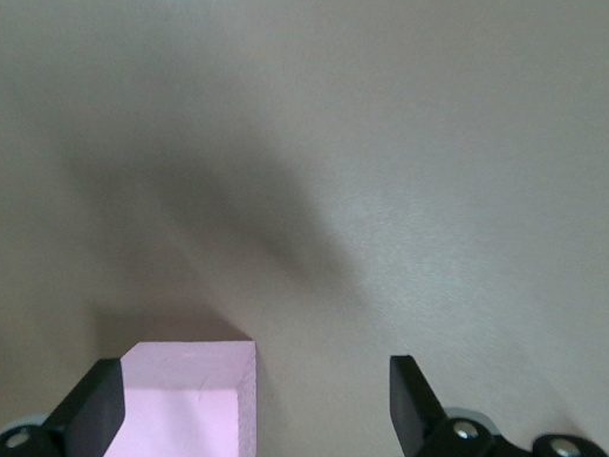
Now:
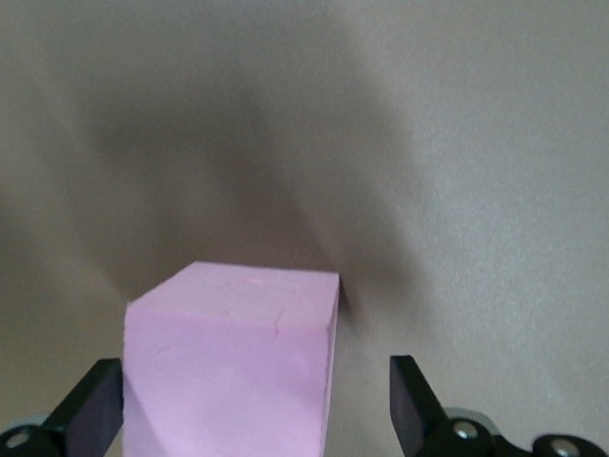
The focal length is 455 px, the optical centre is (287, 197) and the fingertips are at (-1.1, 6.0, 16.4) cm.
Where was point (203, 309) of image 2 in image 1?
[145, 385]
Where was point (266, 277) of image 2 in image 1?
[196, 350]
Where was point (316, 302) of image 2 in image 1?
[233, 368]
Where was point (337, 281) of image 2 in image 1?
[253, 348]
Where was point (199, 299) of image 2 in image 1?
[142, 376]
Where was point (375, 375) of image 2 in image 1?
[291, 420]
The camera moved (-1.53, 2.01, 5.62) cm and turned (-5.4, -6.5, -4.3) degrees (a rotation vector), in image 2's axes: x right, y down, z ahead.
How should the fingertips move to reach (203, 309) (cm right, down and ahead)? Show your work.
In image 1: (145, 385)
Lens distortion: small, but there's too little parallax to triangulate reliably
Estimated depth ≈ 13.4 cm
Right of the camera = (x - centre x) * depth / focal length = (203 - 287) * 13.4 / 455 = -2.5 cm
Down from the camera = (y - centre y) * depth / focal length = (309 - 197) * 13.4 / 455 = 3.3 cm
Offset = (right, down, depth) - fingertips = (-2.5, 3.3, 13.4) - (-1.1, 6.0, 16.4) = (-1.4, -2.7, -3.0) cm
Is that point where the fingertips would close? no
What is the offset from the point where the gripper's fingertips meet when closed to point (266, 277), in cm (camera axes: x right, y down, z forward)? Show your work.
In image 1: (196, 350)
Lens distortion: small
Without the rotation = (196, 350) rotated by (5.4, 6.5, 4.3) degrees = (241, 296)
Disparity in x = 241 - 266 = -25 px
Pixels from centre = 241 - 287 = -46 px
Depth = (focal length * move right - pixels from centre * move ahead) / disparity = (455 * (-1.53) - (-46) * 5.62) / (-25) = (-696.15 - (-258.52)) / (-25) = -437.63 / (-25) = 17.5 cm
Right of the camera = (x - centre x) * depth / focal length = (266 - 287) * 17.5 / 455 = -0.8 cm
Down from the camera = (y - centre y) * depth / focal length = (277 - 197) * 17.5 / 455 = 3.1 cm
Offset = (right, down, depth) - fingertips = (-0.8, 3.1, 17.5) - (-1.1, 6.0, 16.4) = (0.3, -2.9, 1.1) cm
Is that point where the fingertips would close? no
